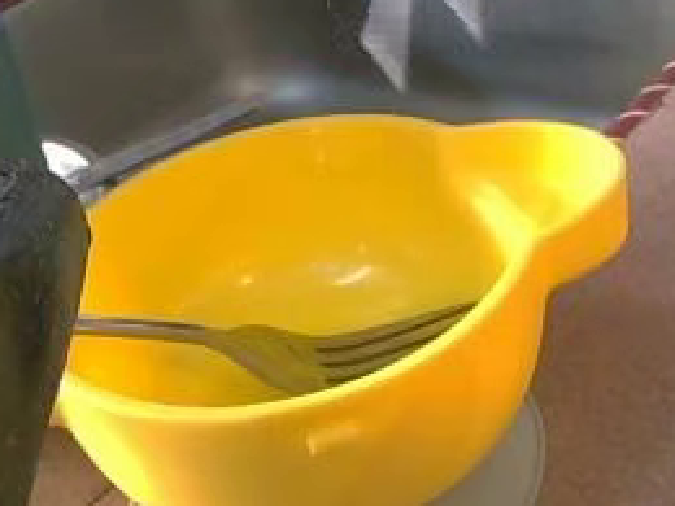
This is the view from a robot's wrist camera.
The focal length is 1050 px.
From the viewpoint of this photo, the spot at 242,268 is 26.0 cm away.
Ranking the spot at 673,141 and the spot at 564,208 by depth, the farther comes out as the spot at 673,141.
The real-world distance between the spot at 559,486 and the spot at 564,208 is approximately 6.2 cm.
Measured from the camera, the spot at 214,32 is 70.4 cm away.
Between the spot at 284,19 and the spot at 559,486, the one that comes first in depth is the spot at 559,486.
